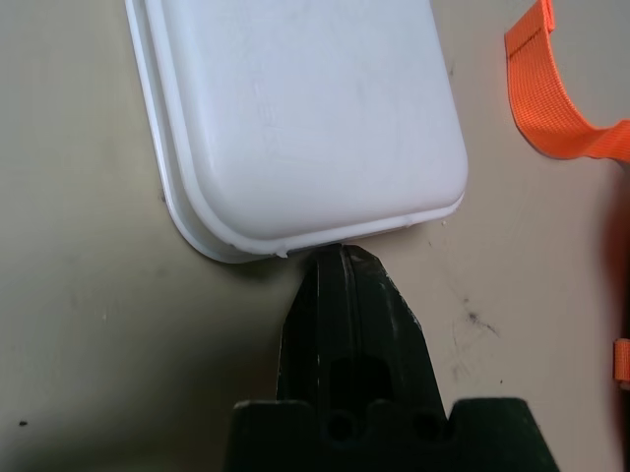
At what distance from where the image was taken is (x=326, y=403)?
0.071 metres

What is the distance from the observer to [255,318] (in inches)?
4.12

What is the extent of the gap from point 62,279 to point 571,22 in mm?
293

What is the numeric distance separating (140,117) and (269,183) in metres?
0.038

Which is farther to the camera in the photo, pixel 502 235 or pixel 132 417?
pixel 502 235

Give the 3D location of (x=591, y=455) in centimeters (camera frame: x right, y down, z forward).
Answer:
(13.2, 10.4, 18.0)

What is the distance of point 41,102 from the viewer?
0.085 meters

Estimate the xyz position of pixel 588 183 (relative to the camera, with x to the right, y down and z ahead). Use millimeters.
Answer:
(159, -29, 218)

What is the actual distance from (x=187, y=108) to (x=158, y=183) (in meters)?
0.022

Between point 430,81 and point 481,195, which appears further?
point 481,195

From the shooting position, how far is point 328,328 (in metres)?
0.084

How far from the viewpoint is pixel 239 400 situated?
10.0 centimetres

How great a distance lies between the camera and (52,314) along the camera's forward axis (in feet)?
0.264

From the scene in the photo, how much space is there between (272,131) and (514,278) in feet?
0.441

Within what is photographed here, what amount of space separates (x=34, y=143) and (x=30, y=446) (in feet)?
0.206

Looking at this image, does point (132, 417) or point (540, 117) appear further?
point (540, 117)

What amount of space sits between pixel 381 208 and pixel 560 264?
5.43 inches

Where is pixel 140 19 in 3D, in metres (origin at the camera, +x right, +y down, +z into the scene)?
(-0.042, -0.053, 0.093)

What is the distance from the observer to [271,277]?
10.9 cm

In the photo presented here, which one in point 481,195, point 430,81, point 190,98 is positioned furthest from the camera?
point 481,195

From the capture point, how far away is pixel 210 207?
3.29 inches

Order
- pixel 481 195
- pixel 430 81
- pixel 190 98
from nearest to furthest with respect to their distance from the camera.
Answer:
pixel 190 98, pixel 430 81, pixel 481 195

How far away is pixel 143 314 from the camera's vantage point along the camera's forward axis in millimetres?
90
